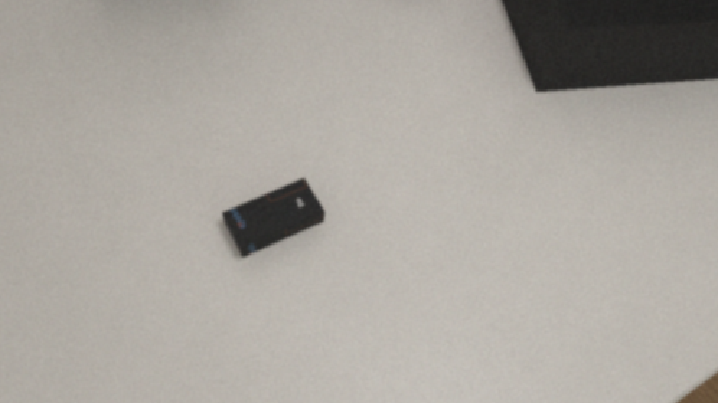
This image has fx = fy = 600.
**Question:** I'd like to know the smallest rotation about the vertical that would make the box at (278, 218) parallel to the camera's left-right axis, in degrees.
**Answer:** 30 degrees

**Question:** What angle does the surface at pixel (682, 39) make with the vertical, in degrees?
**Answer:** 0 degrees

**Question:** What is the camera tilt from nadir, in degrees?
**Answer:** 32 degrees

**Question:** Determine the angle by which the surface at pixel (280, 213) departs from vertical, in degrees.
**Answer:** 90 degrees

